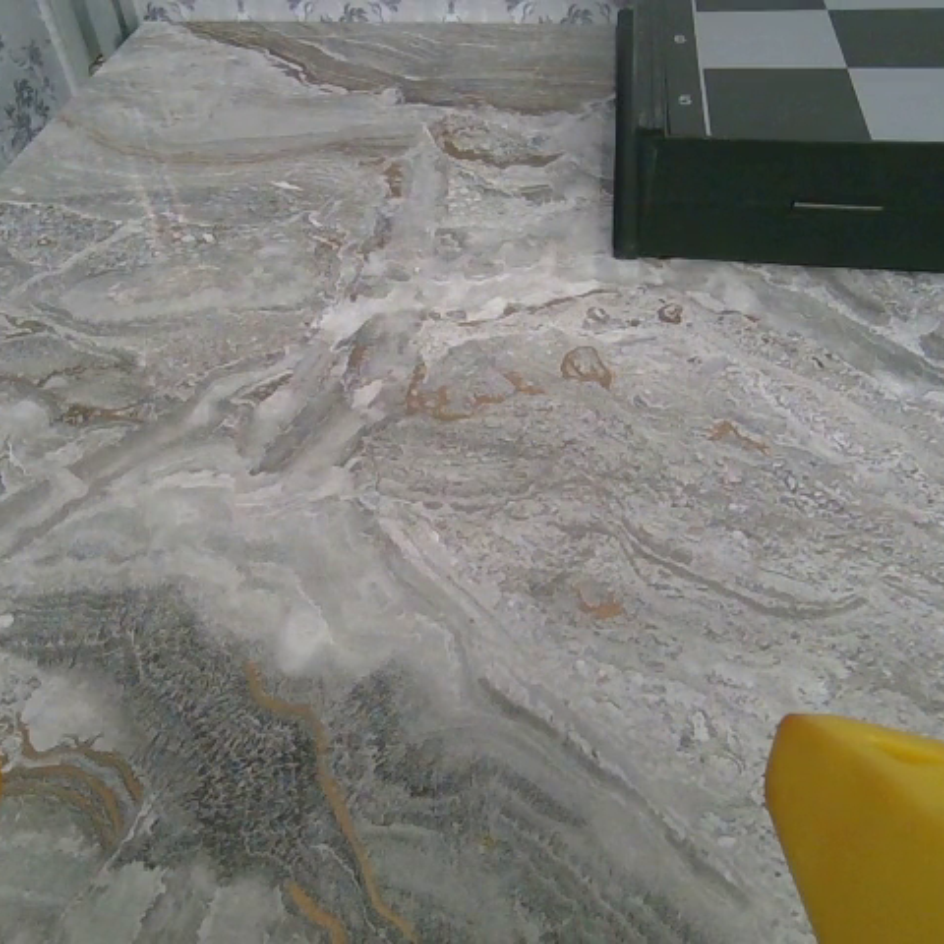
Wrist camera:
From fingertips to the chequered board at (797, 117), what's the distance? 21.1 cm.
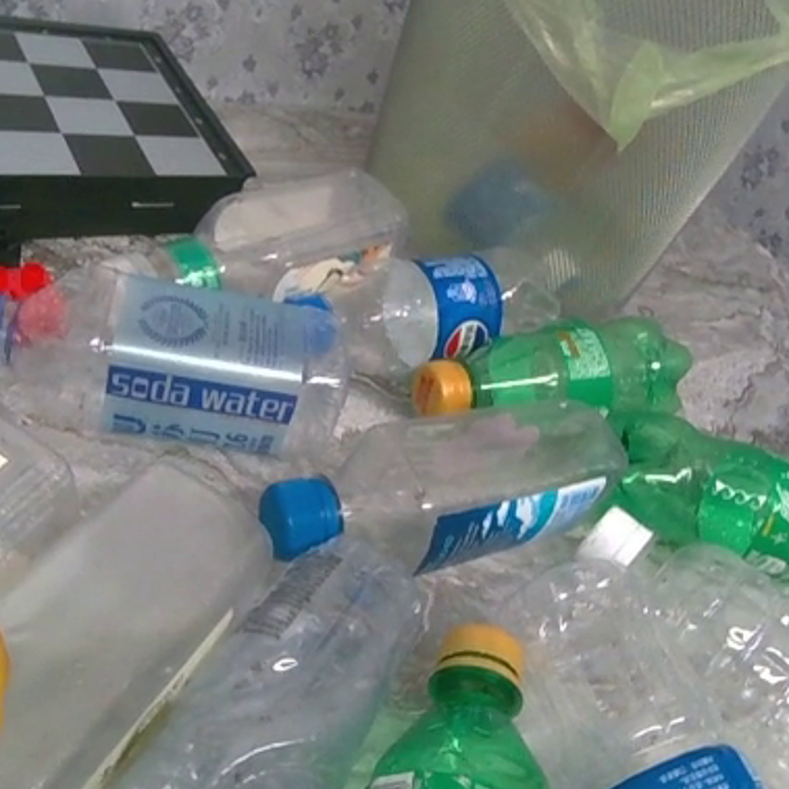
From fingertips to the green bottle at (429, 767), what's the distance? 16.4 cm.
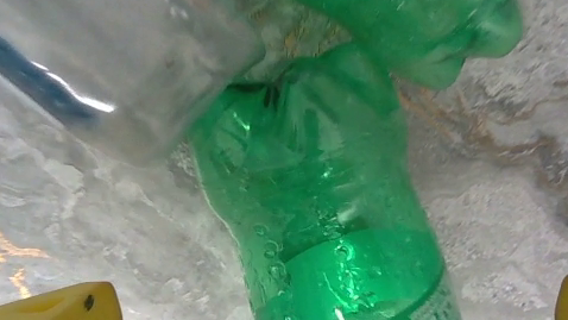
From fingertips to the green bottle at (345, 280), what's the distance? 2.1 cm.
